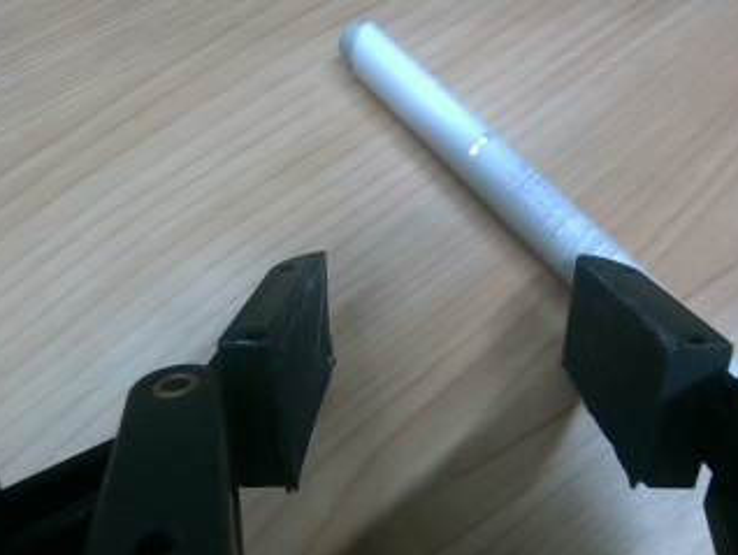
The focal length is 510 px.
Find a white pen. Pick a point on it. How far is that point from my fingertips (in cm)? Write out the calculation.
Where the fingertips would meet: at (446, 312), depth ≈ 11.4 cm
White pen: at (481, 156), depth ≈ 11.4 cm
Ahead = object depth − fingertip depth = 11.4 − 11.4 = 0.0 cm
Right of the fingertips ≈ 0.8 cm
Down from the fingertips ≈ -3.5 cm
Distance = √(ahead² + right² + down²) = √(0.0² + 0.8² + (-3.5)²) = 3.6 cm
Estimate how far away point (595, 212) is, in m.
0.120
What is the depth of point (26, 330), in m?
0.110
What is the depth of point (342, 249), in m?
0.117
